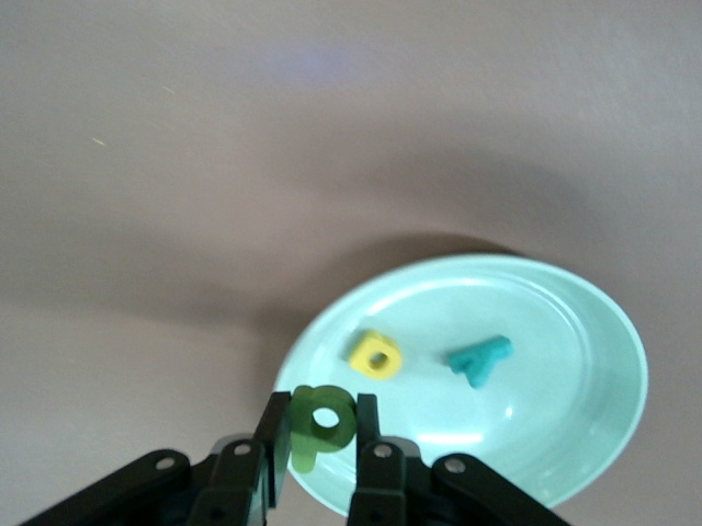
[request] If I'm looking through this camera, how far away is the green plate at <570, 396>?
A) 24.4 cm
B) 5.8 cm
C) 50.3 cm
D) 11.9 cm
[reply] A
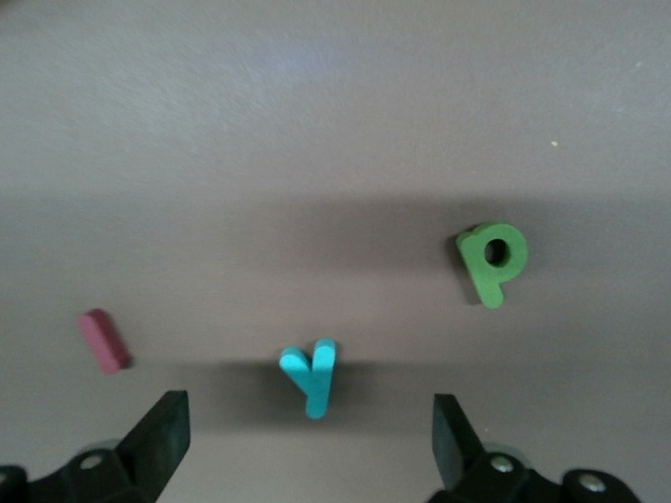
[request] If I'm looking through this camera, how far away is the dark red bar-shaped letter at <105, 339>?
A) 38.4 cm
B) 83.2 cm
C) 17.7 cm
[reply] C
